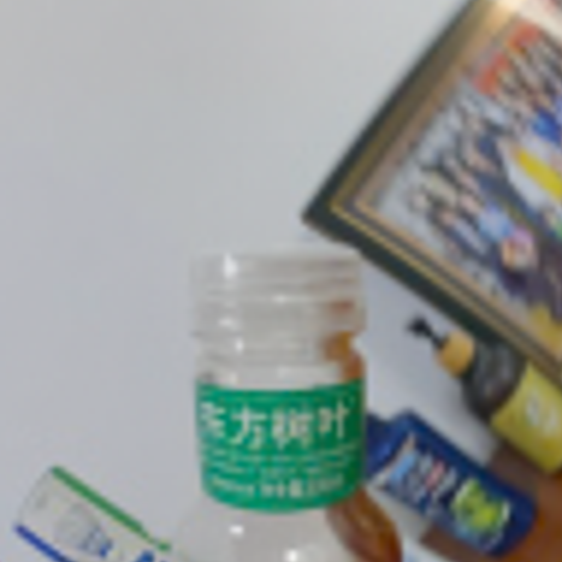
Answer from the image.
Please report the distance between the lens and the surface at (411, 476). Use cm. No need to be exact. Around 40 cm.
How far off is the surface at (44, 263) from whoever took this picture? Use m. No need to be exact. It's 0.61 m away.
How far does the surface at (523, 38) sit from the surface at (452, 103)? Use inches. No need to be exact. Estimated: 5 in.
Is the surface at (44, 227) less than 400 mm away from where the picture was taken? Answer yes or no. no
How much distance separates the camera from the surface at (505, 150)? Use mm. The depth is 503 mm.
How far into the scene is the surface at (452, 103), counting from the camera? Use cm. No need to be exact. I'd say 52 cm.
